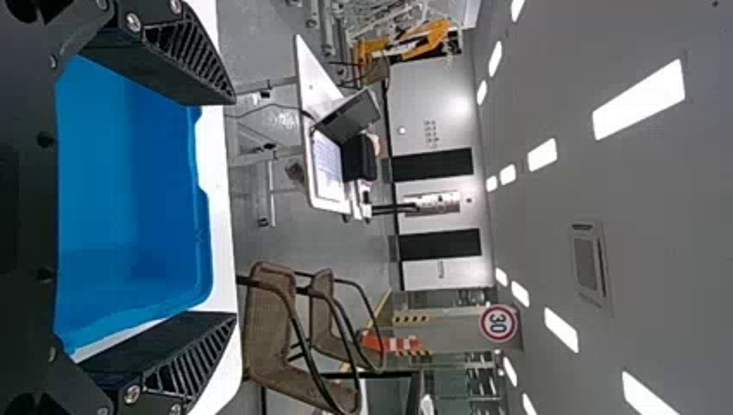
Between the spot at pixel <590, 95> and the spot at pixel <555, 192>, the nearer to the camera turns out to be the spot at pixel <590, 95>.
The range from the camera to the spot at pixel <583, 49> is 3.77 metres.
The range from the camera to the spot at pixel <268, 303> is 1.50 metres.
The depth of the spot at pixel <436, 94> is 8.79 metres.
distance from the spot at pixel <590, 95> to the spot at pixel <555, 192> is roughly 1.59 metres
distance from the spot at pixel <436, 94> to the spot at pixel <628, 142> is roughly 6.08 metres
The z-distance from the camera to the spot at pixel <619, 109> is 3.05 metres.
